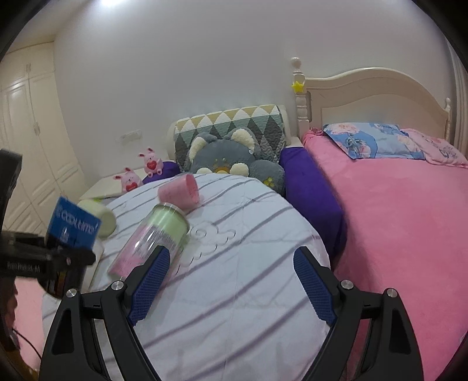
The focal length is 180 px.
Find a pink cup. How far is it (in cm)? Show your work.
Pixel: (179, 192)
Endpoints: (173, 179), (184, 210)
Span in the image = √((184 - 173)² + (210 - 179)²) = 33 px
Real span ≈ 6.2 cm
Distance = focal length · real span / span in the image = 180 · 6.2 / 33 = 33.8 cm
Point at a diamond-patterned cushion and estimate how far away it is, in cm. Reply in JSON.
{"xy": [263, 121], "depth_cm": 93.0}
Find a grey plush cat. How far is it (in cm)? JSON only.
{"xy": [236, 154], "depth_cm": 87.8}
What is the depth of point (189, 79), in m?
0.964
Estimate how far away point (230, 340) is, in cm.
14.0
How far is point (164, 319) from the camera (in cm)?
16.7
